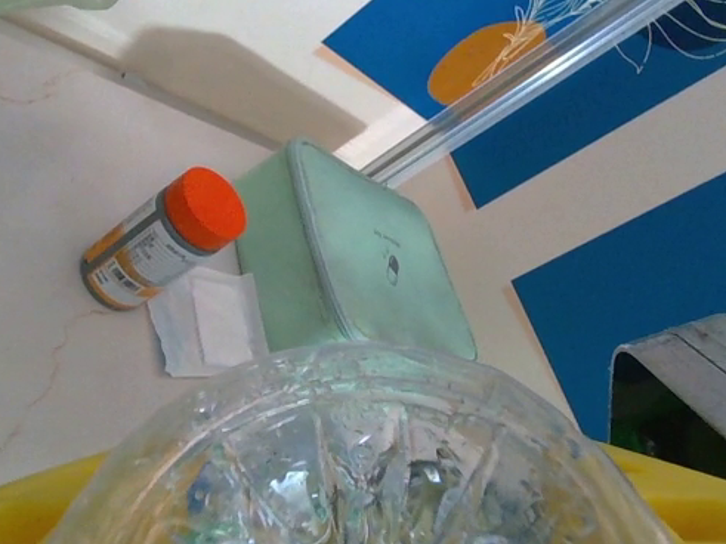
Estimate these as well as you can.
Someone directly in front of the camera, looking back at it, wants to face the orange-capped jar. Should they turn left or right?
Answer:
right
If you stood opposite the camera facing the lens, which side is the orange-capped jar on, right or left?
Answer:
right
